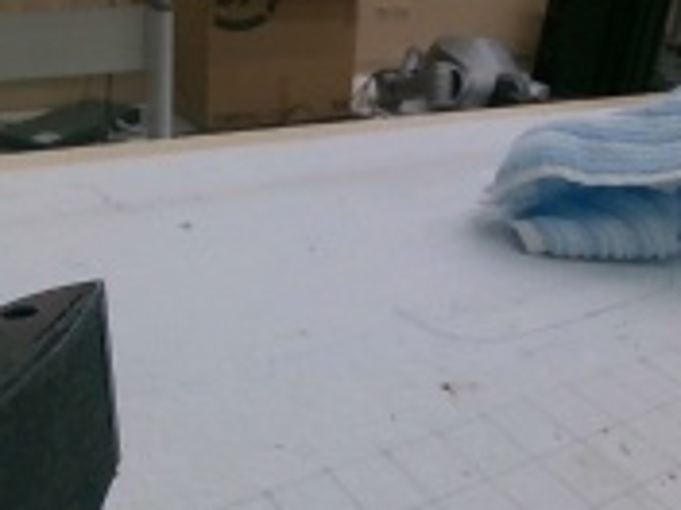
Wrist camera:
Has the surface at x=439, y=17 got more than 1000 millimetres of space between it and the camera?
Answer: yes
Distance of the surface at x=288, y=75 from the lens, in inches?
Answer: 100.7 inches
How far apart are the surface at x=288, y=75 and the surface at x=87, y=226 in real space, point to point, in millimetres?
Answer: 2250 millimetres
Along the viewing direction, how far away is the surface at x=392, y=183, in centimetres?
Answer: 45.8 centimetres
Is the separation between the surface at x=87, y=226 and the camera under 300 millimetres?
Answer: no
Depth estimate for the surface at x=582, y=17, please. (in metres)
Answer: 3.011 metres
